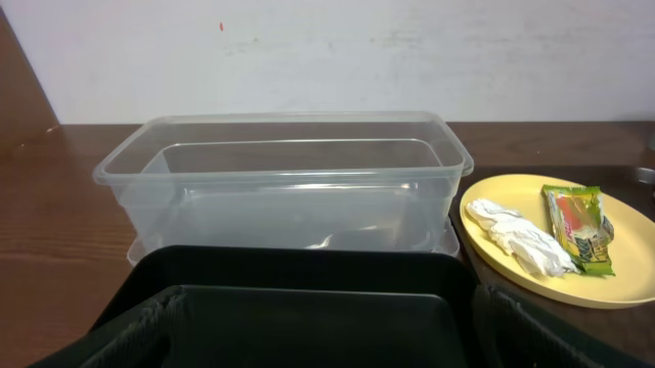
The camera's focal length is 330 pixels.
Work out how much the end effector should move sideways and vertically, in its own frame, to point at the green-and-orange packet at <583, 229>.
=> Right by 26.0 cm / down by 11.7 cm.
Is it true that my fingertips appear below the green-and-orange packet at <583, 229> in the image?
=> Yes.
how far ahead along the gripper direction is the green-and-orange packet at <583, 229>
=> 21.2 cm.
